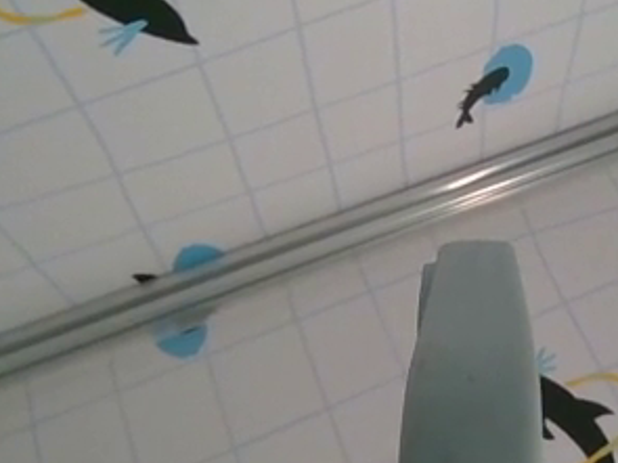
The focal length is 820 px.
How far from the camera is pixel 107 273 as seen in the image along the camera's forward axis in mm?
754

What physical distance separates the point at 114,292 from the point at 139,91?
239 millimetres

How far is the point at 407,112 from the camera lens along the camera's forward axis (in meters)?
0.708

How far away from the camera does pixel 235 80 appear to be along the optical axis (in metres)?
0.622

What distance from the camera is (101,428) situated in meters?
0.747

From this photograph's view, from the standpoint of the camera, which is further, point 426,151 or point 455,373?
point 426,151

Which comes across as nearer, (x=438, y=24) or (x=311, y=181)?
(x=438, y=24)

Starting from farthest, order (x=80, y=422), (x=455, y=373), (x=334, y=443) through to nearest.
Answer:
(x=80, y=422) > (x=334, y=443) > (x=455, y=373)

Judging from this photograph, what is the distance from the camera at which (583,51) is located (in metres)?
0.716

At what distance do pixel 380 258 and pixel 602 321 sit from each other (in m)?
0.219

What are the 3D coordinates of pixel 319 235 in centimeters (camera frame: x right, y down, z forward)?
(1.1, 0.5, 78.6)

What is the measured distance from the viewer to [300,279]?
79.4 cm

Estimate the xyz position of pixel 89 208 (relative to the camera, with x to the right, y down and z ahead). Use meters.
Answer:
(-0.168, -0.016, 0.680)

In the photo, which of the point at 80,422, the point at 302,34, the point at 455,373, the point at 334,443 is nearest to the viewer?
the point at 455,373

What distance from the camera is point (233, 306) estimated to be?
0.789 m

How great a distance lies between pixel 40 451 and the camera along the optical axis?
2.440 feet

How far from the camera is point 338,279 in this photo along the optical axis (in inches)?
31.03

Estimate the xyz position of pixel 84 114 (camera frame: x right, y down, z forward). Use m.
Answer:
(-0.149, -0.077, 0.604)

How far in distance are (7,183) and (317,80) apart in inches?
9.23

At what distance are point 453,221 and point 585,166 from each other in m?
0.145

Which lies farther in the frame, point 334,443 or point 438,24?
point 334,443

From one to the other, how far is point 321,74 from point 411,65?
76mm

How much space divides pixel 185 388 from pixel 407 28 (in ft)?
1.204
